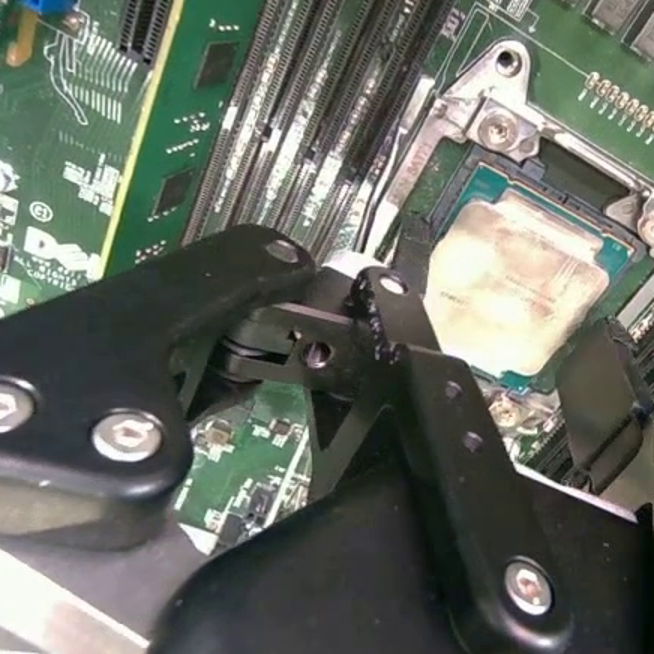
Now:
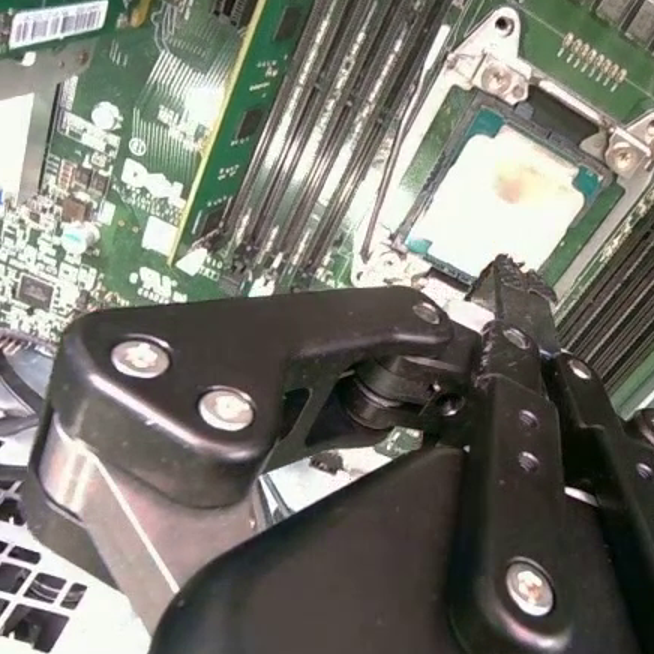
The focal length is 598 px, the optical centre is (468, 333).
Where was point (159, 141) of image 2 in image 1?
[68, 205]
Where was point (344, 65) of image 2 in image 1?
[300, 111]
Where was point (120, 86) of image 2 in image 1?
[12, 137]
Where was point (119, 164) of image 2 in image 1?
[19, 232]
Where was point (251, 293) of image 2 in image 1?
hidden
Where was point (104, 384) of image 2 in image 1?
out of view
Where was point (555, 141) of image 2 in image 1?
[573, 207]
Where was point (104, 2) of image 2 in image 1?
out of view
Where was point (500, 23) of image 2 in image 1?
[503, 59]
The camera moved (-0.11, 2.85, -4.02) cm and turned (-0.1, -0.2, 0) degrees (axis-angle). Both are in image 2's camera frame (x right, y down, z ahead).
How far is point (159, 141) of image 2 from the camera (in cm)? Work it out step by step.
Match in image 1: (68, 205)
Lens distortion: small
Without the rotation = (68, 205) rotated by (0.1, 0.2, 0) degrees = (71, 204)
Disparity in x = 71 - 159 = -88 px
Pixels from centre = 71 - 468 = -397 px
Depth = (focal length × move right - pixels from centre × move ahead) / disparity = (598 × (-0.11) - (-397) × (-4.02)) / (-88) = (-65.78 - 1595.94) / (-88) = -1661.72 / (-88) = 18.9 cm
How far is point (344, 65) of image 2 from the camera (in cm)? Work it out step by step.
Match in image 1: (300, 111)
Lens distortion: small
Without the rotation = (300, 111) rotated by (0.1, 0.2, 0) degrees = (302, 110)
Disparity in y = 110 - 65 = 45 px
Pixels from centre = 110 - 333 = -223 px
Depth = (focal length × move down - pixels from centre × move ahead) / disparity = (598 × 2.85 - (-223) × (-4.02)) / 45 = (1704.3 - 896.46) / 45 = 807.84 / 45 = 18.0 cm
